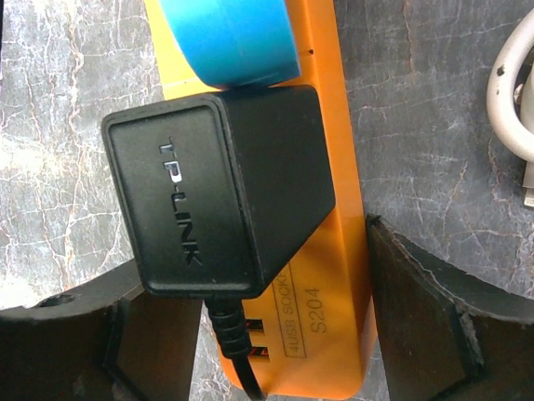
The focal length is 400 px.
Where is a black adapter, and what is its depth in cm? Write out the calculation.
Position in the image: (220, 164)
Edges: (206, 94), (241, 298)
Apparent span = √((241 - 206)² + (298 - 94)²) = 207 px
True span ≈ 3.4 cm
Distance = focal length · true span / apparent span = 400 · 3.4 / 207 = 6.6 cm
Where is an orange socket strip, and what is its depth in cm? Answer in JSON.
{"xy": [315, 331], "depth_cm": 11.8}
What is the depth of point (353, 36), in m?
0.148
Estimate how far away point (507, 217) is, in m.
0.145
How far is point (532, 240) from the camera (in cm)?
14.4
